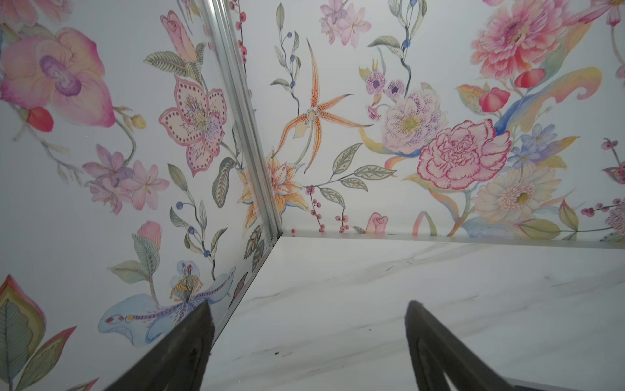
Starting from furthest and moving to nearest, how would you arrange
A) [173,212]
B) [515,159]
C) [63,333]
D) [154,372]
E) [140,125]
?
[515,159], [173,212], [140,125], [63,333], [154,372]

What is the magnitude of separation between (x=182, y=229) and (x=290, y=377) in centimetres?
26.7

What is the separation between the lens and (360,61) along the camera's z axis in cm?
42.2

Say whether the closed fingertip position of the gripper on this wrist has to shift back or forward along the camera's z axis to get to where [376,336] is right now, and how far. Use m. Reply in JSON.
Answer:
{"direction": "forward", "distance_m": 0.223}

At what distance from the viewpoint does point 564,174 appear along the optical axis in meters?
0.404

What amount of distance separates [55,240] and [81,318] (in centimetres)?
8.7

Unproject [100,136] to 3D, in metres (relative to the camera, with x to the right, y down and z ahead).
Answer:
(-0.253, -0.061, 0.265)

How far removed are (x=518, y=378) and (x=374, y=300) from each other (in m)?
0.178

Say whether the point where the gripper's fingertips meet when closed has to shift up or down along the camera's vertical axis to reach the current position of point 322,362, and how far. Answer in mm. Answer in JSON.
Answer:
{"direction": "down", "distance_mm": 169}

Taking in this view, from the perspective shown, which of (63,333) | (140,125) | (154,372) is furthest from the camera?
(140,125)

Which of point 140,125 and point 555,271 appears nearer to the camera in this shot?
point 140,125

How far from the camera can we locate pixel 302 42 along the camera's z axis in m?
0.433

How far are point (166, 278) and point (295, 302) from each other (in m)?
0.213

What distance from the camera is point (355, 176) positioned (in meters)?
0.515

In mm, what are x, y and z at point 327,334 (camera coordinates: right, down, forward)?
(27, 205, 332)

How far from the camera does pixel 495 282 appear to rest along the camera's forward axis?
0.360 metres

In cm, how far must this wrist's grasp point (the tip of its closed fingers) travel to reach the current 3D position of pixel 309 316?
30.5

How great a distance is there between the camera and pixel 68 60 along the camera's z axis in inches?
9.39

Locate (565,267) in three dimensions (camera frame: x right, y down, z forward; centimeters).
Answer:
(42.3, 12.0, 36.2)

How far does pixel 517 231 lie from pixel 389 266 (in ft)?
0.937

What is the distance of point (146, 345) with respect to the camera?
1.022 feet

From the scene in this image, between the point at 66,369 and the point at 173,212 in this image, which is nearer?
the point at 66,369

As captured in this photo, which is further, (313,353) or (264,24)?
(264,24)

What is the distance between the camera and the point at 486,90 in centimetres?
39.0

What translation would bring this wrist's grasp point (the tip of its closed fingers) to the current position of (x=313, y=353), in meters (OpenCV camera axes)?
(0.007, 0.166, 0.218)

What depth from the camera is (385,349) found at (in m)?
0.300

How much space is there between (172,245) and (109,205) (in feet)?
0.351
